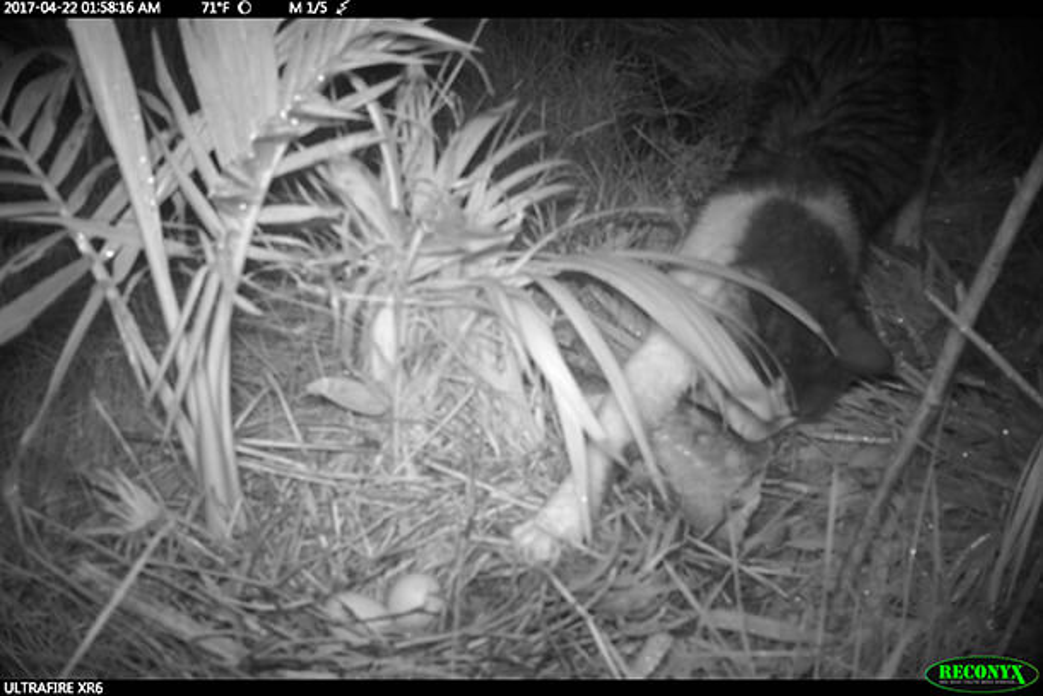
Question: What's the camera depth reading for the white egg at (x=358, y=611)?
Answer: 656 millimeters

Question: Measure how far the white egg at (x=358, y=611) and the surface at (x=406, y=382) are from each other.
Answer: 180 millimeters

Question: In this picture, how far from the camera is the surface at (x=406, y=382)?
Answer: 750 millimeters

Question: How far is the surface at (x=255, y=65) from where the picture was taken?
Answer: 674 millimeters

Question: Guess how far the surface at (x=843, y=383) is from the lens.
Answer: 863 millimeters

